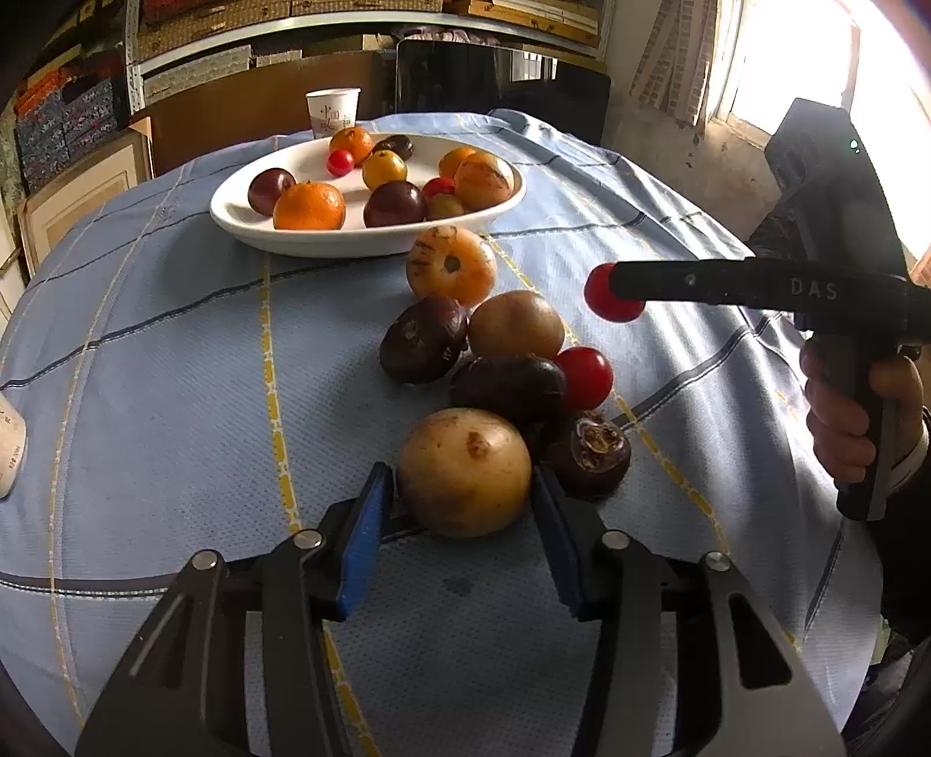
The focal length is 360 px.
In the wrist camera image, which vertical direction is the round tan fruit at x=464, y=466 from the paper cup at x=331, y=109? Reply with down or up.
Down.
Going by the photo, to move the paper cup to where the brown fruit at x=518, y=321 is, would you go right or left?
Right.
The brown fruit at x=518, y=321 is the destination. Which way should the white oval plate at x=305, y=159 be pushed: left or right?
Right.
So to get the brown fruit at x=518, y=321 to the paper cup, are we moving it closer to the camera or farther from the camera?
Farther.
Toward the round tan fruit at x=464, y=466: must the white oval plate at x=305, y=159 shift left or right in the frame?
Right.
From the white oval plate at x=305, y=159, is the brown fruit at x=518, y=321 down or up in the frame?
Down.
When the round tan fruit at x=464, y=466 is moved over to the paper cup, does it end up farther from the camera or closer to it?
Farther.
